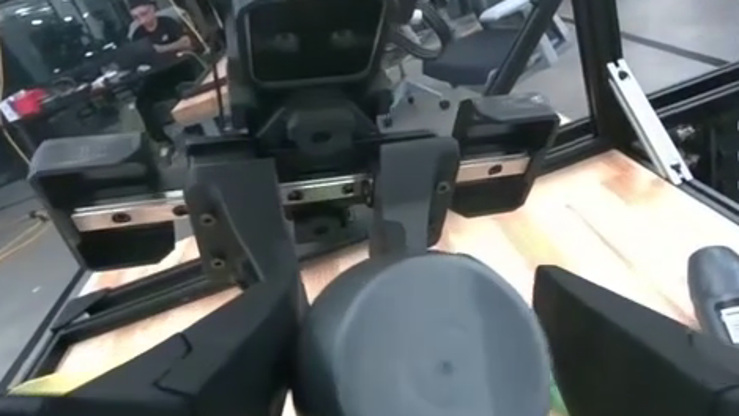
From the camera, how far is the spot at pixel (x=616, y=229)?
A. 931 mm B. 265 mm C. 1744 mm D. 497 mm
D
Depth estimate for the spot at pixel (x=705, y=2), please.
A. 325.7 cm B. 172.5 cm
A
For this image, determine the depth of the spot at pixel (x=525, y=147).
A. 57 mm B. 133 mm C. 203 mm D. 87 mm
C
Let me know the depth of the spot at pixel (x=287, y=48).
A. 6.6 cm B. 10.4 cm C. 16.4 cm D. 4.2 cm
C
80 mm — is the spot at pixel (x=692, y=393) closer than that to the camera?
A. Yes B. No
A
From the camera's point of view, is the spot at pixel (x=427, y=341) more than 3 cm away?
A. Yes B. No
A
